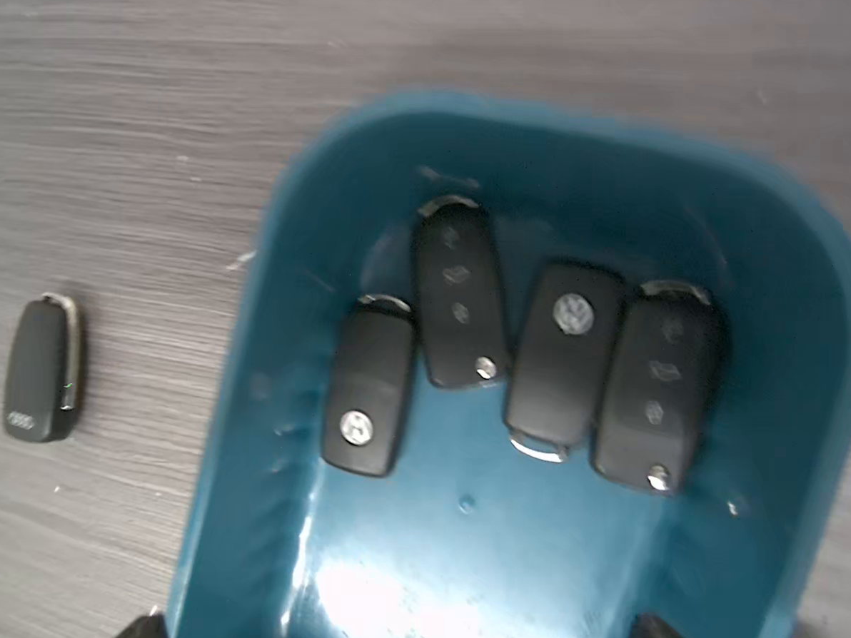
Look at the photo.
In this picture, the smooth black oblong car key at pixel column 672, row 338 is positioned, with respect to the glossy teal round-cornered storage box at pixel column 400, row 621, to the right.
The glossy teal round-cornered storage box at pixel column 400, row 621 is the target; the vertical direction the smooth black oblong car key needs to travel in the image is down.
